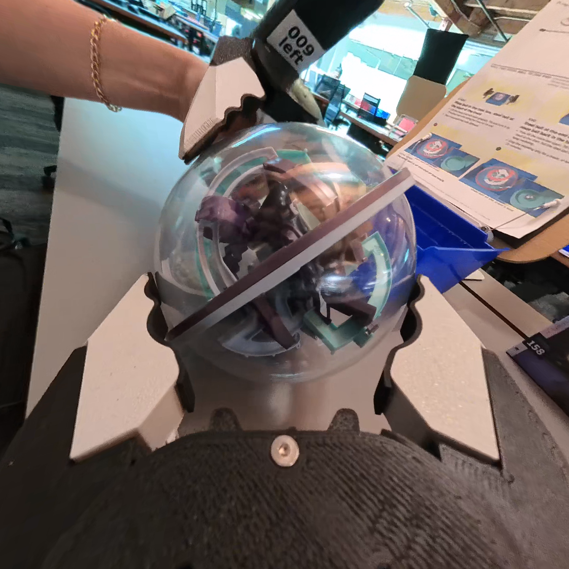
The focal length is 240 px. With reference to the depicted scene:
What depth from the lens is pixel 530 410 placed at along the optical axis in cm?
6.1

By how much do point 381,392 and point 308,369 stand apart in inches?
1.69

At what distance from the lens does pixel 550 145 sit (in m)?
0.358

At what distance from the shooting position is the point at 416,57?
4790 mm

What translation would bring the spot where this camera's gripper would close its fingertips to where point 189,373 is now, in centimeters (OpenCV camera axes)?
(-6.7, 7.7, 1.6)

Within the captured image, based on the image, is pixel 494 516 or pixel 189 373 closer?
pixel 494 516

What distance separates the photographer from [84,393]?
0.064m

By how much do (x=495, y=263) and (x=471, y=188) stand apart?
179.7 cm

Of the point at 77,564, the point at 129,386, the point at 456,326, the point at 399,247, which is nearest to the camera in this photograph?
the point at 77,564

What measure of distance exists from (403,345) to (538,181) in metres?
0.471

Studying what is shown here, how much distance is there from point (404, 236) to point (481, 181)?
0.421 m

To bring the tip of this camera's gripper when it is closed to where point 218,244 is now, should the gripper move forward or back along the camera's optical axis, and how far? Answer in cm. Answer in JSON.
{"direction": "back", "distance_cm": 5.2}

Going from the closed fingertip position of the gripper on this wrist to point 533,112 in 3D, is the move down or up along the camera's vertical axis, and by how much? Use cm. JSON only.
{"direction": "up", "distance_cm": 26.0}

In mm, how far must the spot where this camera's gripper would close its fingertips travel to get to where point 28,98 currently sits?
3040

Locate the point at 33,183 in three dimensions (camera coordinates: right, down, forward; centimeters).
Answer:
(-131.2, -52.8, 125.0)

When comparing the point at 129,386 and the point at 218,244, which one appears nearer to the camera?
the point at 129,386

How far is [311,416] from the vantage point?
0.176 metres

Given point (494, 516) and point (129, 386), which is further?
point (129, 386)

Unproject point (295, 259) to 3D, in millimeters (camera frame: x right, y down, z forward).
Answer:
(4, -8, 80)

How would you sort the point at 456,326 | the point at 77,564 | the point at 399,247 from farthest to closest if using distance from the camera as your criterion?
the point at 399,247, the point at 456,326, the point at 77,564

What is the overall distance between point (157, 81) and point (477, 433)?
310 millimetres

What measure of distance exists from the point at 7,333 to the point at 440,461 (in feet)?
1.020

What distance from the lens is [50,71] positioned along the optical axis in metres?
0.204

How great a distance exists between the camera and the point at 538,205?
13.70 inches

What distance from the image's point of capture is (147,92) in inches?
8.55

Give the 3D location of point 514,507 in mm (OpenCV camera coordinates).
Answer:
(44, 42, 45)

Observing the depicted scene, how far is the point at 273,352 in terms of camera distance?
10.4 cm
